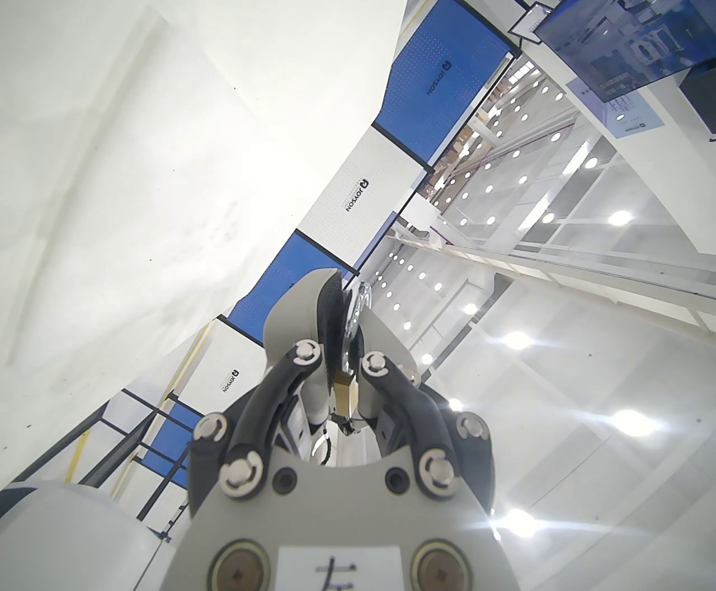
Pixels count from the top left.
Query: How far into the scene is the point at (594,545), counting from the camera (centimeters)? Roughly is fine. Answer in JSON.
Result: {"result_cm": 452}
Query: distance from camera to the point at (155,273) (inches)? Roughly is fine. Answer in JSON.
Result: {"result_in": 8}
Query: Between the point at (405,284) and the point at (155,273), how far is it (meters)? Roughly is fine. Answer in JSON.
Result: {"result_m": 12.21}
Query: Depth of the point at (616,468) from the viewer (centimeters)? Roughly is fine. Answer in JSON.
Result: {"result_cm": 469}
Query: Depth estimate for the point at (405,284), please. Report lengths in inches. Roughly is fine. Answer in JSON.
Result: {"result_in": 476}
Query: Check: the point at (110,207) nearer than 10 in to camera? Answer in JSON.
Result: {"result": true}
